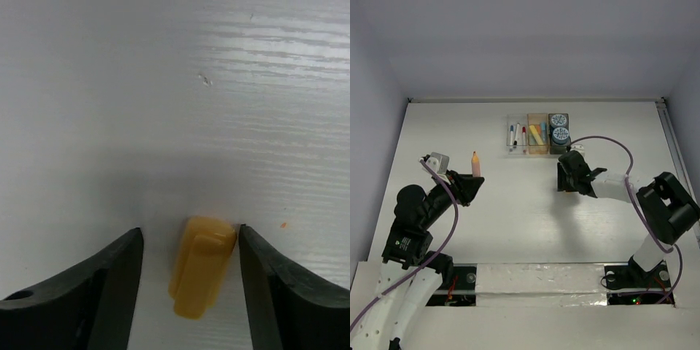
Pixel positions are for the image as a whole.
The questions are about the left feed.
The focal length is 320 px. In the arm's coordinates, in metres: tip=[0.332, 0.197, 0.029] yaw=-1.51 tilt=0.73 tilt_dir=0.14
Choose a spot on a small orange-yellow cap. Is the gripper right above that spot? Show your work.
Small orange-yellow cap: at (200, 267)
Spot straight below the gripper: (190, 234)
Error right in the image ≈ 0.005 m
Error up in the image ≈ -0.014 m
Image right, in the arm's axes = (cos(yaw), sin(yaw)) = (cos(-1.51), sin(-1.51)) = (0.061, -0.998)
Image up, in the arm's axes = (-sin(yaw), cos(yaw)) = (0.998, 0.061)
Move = error right × image right + error up × image up = 0.005 × (0.061, -0.998) + (-0.014) × (0.998, 0.061) = (-0.014, -0.006) m
Goal = tip + move = (0.332, 0.197) + (-0.014, -0.006) = (0.318, 0.191) m
Distance to move = √((-0.014)² + (-0.006)²) = 0.015 m
Lined up (within 0.02 m)? 0.015 < 0.02, so yes
